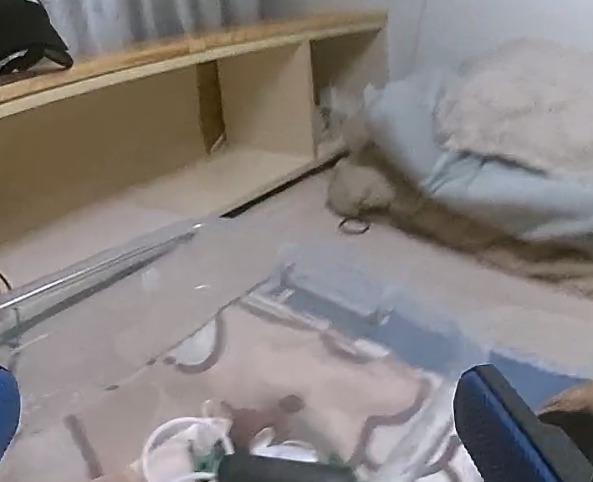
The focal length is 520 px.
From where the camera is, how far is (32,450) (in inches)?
16.08

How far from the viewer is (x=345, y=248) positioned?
81.5 centimetres

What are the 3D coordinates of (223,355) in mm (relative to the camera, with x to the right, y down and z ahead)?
(-79, 127, 558)

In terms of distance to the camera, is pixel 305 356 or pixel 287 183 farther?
pixel 287 183

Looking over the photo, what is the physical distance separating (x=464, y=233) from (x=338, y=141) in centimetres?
44.4

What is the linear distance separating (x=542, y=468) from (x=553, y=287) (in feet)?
2.297

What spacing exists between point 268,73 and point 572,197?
0.659 meters

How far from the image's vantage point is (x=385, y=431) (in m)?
0.473

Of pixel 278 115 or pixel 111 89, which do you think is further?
pixel 278 115

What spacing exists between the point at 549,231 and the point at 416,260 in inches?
8.29

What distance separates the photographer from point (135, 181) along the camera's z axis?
3.326 feet

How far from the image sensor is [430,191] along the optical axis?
0.759 m

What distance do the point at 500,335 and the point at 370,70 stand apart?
2.865 feet

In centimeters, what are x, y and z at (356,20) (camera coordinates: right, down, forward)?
(14.6, -49.7, 109.6)

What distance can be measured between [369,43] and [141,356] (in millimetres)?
1006

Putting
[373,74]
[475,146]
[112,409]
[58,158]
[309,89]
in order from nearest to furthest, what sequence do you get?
[112,409], [475,146], [58,158], [309,89], [373,74]

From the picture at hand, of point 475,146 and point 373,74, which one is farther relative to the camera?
point 373,74

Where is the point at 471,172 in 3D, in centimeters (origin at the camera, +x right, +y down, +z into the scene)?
(26.2, -9.9, 73.7)

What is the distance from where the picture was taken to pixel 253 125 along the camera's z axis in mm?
1119

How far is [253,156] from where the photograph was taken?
112.1 centimetres

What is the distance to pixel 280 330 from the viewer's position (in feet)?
1.900

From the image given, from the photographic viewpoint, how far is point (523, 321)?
0.629 meters

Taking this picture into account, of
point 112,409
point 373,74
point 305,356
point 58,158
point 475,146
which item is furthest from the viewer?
point 373,74
